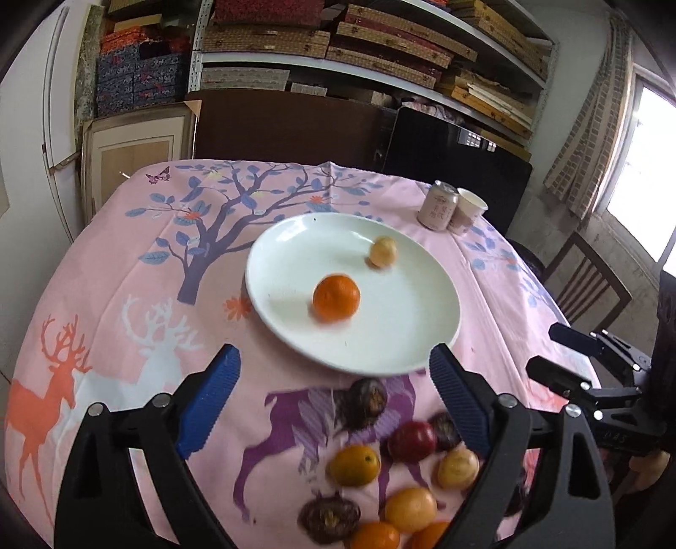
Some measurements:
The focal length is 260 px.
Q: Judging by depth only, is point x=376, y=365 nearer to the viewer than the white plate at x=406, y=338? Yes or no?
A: Yes.
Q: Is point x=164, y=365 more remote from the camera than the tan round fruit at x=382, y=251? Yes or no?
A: No.
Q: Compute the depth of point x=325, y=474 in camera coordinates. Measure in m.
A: Approximately 0.164 m.
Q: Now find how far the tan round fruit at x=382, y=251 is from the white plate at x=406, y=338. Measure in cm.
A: Approximately 12.4 cm.
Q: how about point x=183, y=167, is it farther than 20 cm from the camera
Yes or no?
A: Yes.
